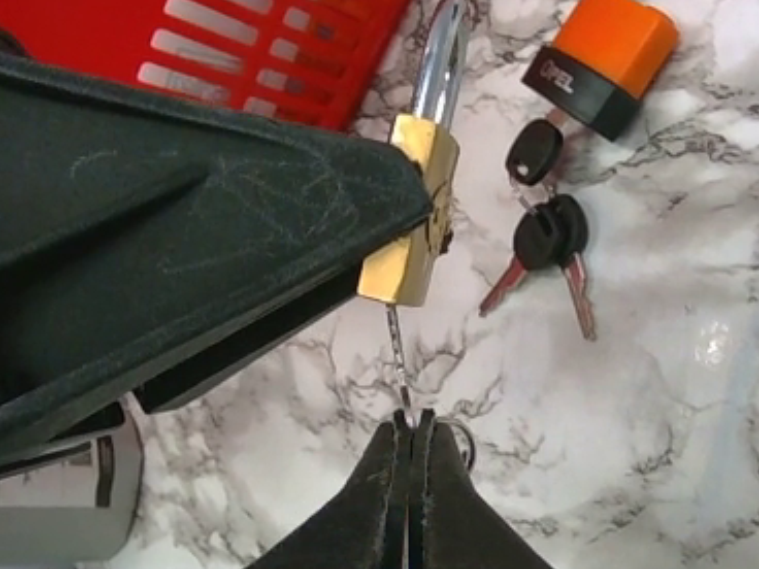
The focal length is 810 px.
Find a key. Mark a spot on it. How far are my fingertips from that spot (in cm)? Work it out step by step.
Where the fingertips would meet: pixel (417, 447), depth ≈ 14.9 cm
Key: pixel (566, 207), depth ≈ 28.7 cm
Forward = object depth − fingertip depth = 28.7 − 14.9 = 13.8 cm
Right of the fingertips ≈ 4.7 cm
Down from the fingertips ≈ -6.7 cm
Straight-line distance = √(forward² + right² + down²) = √(13.8² + 4.7² + (-6.7)²) = 16.0 cm
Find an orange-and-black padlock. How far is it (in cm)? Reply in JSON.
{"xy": [595, 73], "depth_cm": 26.6}
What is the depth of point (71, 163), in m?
0.129
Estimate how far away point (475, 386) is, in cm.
31.7
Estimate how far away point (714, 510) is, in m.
0.236
